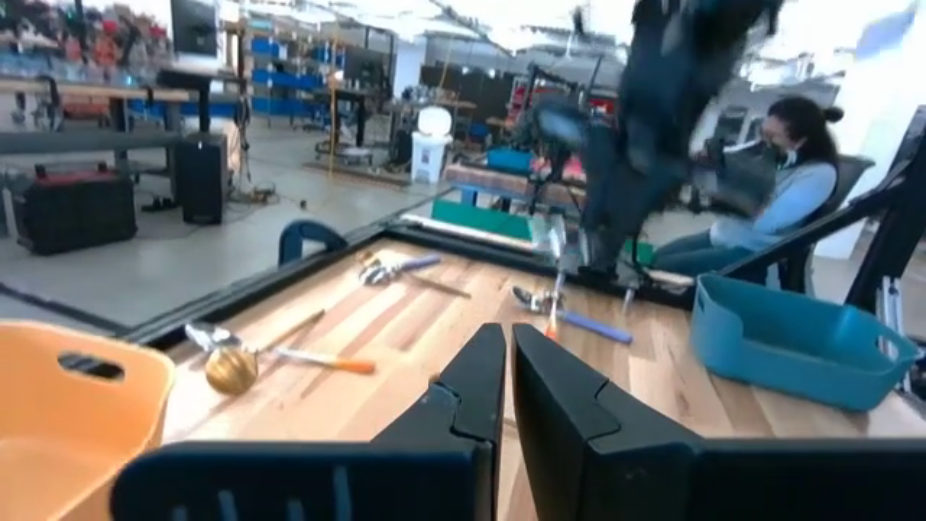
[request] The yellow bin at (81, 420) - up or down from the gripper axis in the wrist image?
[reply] That's a move down.
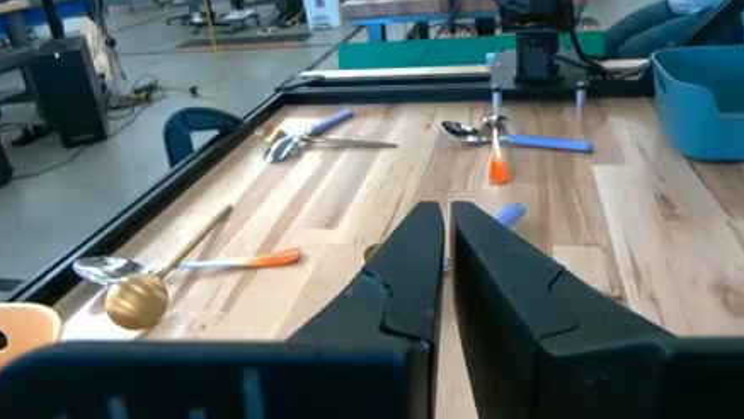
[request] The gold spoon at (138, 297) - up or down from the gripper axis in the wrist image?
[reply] That's a move down.
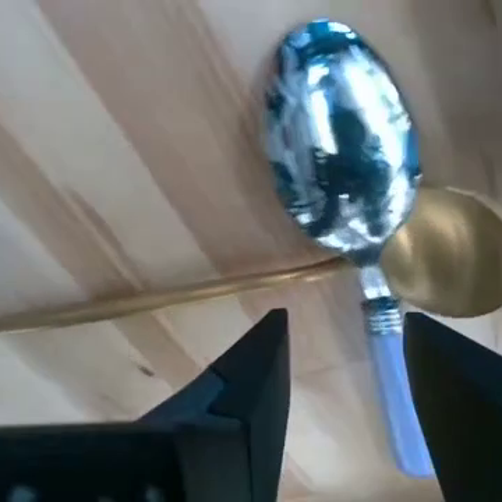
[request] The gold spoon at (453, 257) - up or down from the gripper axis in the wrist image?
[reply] That's a move up.
